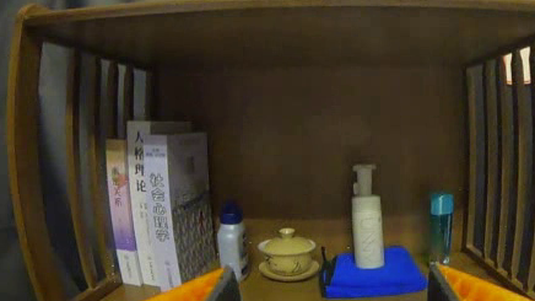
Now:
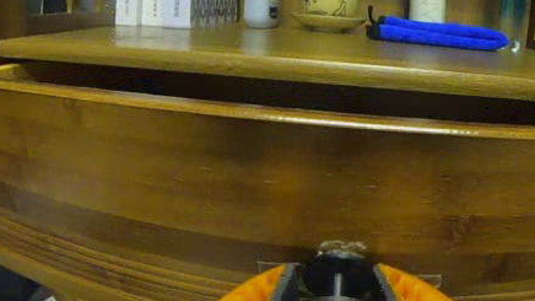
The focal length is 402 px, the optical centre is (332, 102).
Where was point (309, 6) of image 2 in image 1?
[272, 267]
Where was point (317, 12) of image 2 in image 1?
[278, 272]
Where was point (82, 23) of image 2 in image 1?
[102, 293]
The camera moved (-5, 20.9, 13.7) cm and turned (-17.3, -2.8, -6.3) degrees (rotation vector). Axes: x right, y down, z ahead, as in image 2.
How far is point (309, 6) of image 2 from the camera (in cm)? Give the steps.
In image 1: (272, 267)
Lens distortion: too large to triangulate
Depth by eye: about 43.9 cm
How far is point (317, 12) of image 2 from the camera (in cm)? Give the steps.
In image 1: (278, 272)
Lens distortion: too large to triangulate
Depth by eye: about 43.7 cm
